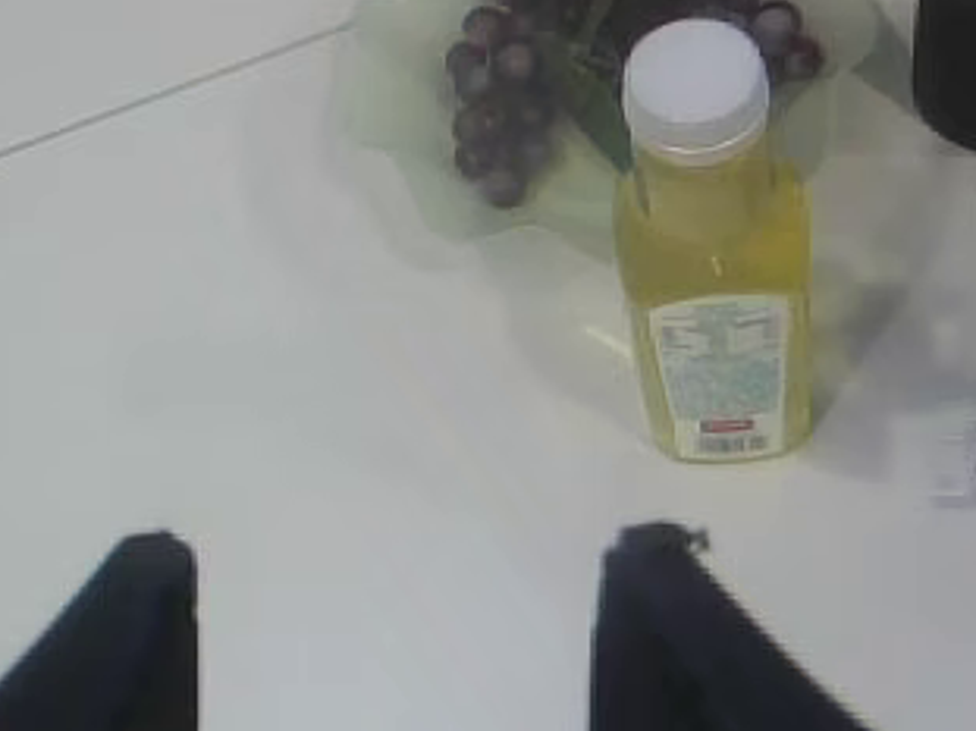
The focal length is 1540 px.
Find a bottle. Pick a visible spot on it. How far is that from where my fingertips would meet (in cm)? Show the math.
Where the fingertips would meet: pixel (391, 638), depth ≈ 12.0 cm
Bottle: pixel (713, 211), depth ≈ 45.9 cm
Forward = object depth - fingertip depth = 45.9 - 12.0 = 33.9 cm
Right of the fingertips ≈ 10.2 cm
Down from the fingertips ≈ -3.8 cm
Distance = √(forward² + right² + down²) = √(33.9² + 10.2² + (-3.8)²) = 35.6 cm
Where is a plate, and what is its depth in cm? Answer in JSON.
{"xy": [400, 108], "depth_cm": 67.3}
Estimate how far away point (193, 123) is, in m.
0.741
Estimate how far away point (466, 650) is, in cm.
56.9
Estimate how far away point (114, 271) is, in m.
0.703
